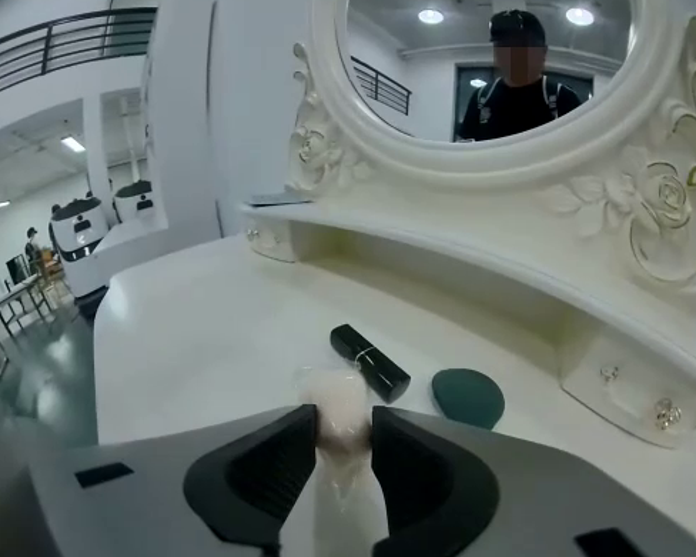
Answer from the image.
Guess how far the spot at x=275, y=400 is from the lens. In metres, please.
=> about 0.134 m
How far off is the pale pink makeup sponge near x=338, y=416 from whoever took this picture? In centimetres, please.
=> about 9.8 cm
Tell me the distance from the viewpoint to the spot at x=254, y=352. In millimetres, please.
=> about 176 mm
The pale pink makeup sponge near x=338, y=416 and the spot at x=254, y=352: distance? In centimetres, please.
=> about 11.1 cm
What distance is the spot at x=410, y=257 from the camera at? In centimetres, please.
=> about 31.5 cm
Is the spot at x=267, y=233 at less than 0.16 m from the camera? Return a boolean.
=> false
